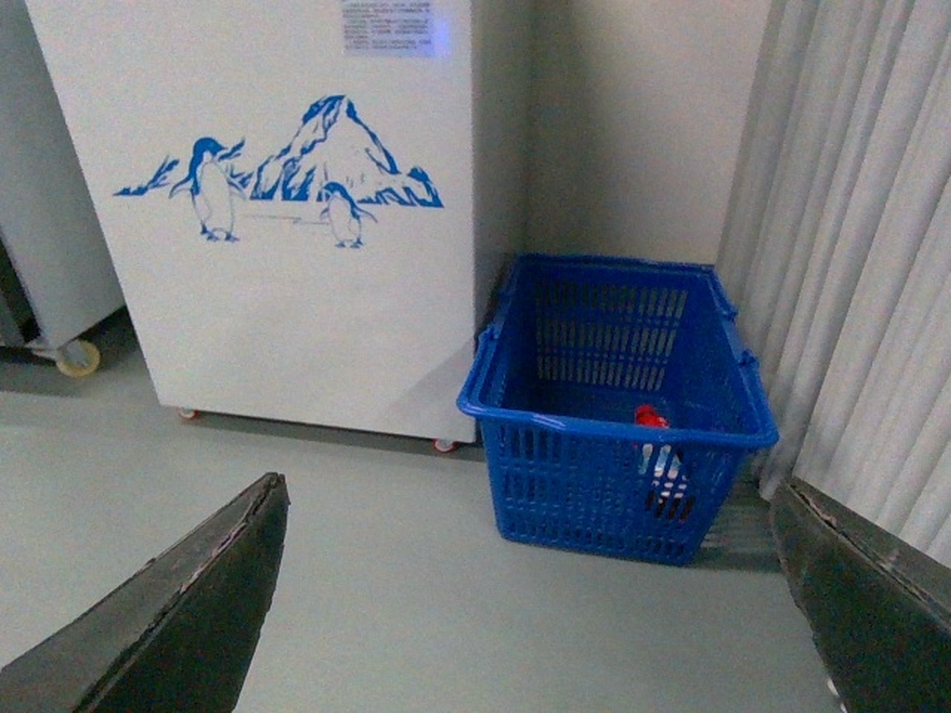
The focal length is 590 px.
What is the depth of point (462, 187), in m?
0.678
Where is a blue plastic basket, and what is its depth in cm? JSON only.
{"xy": [617, 409], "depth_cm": 103.2}
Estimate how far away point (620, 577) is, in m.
0.750
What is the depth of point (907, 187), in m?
0.514
